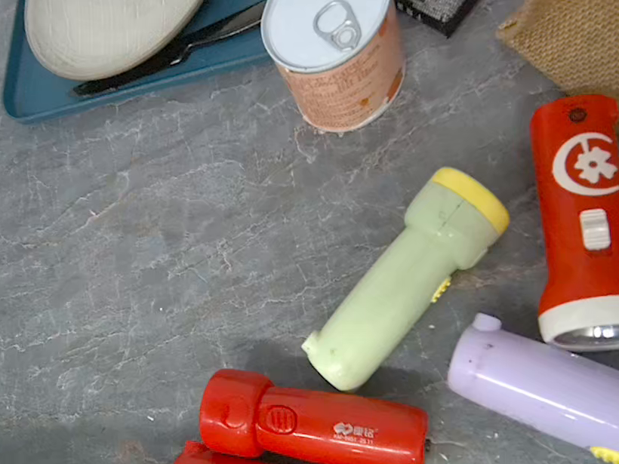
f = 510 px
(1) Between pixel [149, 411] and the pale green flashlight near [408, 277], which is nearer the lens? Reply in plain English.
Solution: Depth-wise, of the pale green flashlight near [408, 277] and pixel [149, 411], the nearer is the pale green flashlight near [408, 277].
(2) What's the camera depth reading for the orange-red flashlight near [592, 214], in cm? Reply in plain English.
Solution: Seen from the camera, the orange-red flashlight near [592, 214] lies at a depth of 25.0 centimeters.
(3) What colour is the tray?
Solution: The tray is blue.
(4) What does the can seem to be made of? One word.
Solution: Metal
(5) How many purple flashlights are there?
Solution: There is one purple flashlight.
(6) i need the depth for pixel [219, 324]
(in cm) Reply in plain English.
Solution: The picture puts pixel [219, 324] at a depth of 33.1 centimeters.
